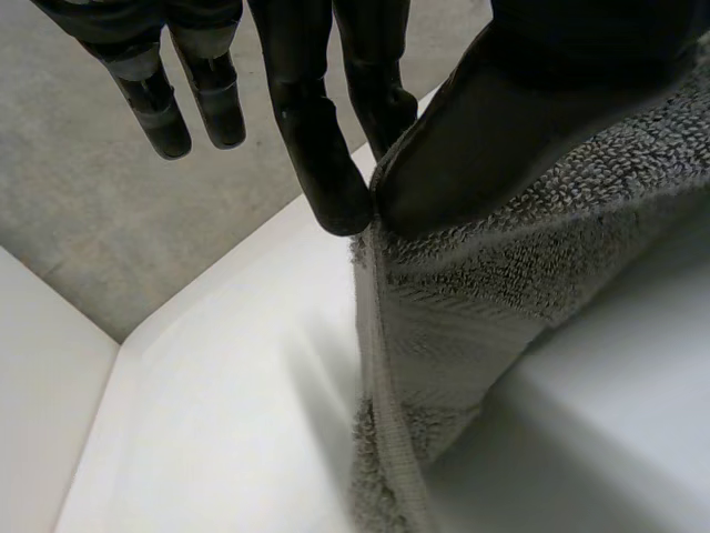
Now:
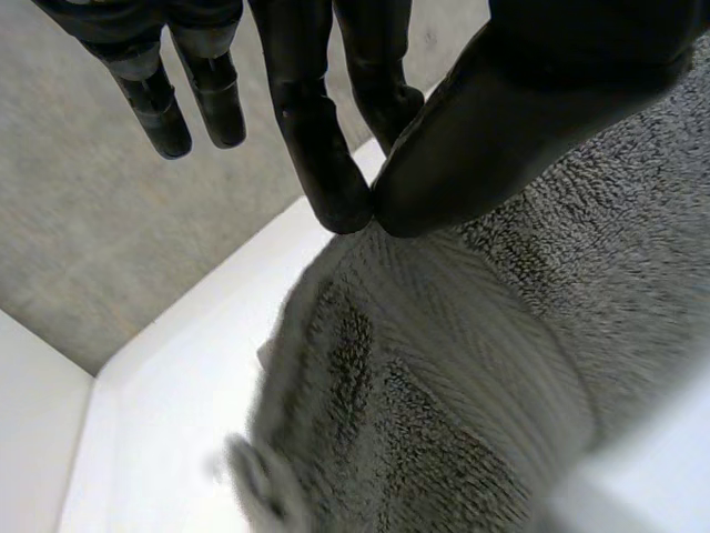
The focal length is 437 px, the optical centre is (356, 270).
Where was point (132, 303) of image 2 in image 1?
[159, 272]
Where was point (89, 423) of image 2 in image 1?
[110, 388]
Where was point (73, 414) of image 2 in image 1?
[95, 378]
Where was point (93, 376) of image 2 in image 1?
[119, 344]
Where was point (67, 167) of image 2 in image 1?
[97, 128]
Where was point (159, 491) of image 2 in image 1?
[169, 456]
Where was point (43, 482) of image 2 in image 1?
[59, 441]
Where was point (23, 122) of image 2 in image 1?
[56, 81]
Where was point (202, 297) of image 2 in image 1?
[228, 266]
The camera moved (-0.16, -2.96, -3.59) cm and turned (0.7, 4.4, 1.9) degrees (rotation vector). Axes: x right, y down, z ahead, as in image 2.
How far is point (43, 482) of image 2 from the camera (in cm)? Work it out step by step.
Match in image 1: (59, 441)
Lens distortion: small
With the camera's turn undone = (59, 441) rotated by (-0.7, -4.4, -1.9) degrees = (12, 468)
Parallax in x = 12 - 43 = -31 px
Pixels from centre = 12 - 356 = -344 px
Depth = (focal length × move right - pixels from centre × move ahead) / parallax = (437 × (-0.16) - (-344) × (-3.59)) / (-31) = (-69.92 - 1234.96) / (-31) = -1304.88 / (-31) = 42.1 cm
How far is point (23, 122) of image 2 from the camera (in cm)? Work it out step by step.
Match in image 1: (56, 81)
Lens distortion: small
With the camera's turn undone = (56, 81) rotated by (-0.7, -4.4, -1.9) degrees = (-1, 87)
Parallax in y = 87 - 122 = -35 px
Pixels from centre = 87 - 270 = -183 px
Depth = (focal length × move down - pixels from centre × move ahead) / parallax = (437 × (-2.96) - (-183) × (-3.59)) / (-35) = (-1293.52 - 656.97) / (-35) = -1950.49 / (-35) = 55.7 cm
